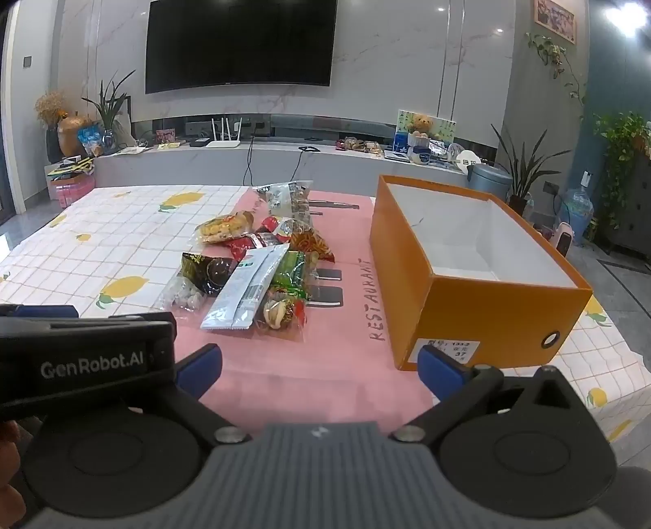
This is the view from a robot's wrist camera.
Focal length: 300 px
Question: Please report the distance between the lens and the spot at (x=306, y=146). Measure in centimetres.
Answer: around 169cm

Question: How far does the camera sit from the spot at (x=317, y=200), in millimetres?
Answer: around 646mm

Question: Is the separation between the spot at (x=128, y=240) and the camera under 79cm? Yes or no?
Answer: yes

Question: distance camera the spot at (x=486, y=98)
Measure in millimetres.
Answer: around 1521mm

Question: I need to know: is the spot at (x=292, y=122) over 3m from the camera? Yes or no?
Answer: no

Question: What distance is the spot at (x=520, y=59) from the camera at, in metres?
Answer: around 1.32m

